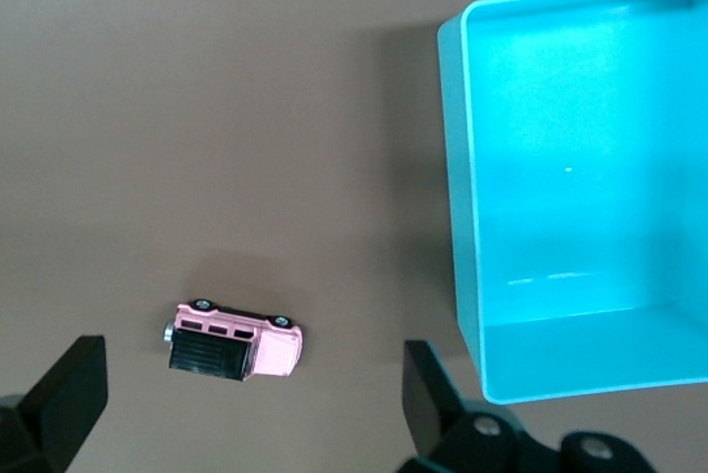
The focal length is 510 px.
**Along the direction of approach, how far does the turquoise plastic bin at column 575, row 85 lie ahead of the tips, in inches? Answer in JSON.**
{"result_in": 11.9}

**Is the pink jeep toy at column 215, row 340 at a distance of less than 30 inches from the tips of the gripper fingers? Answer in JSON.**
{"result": true}

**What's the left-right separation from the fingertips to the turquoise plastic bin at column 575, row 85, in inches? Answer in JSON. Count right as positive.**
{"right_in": 10.6}

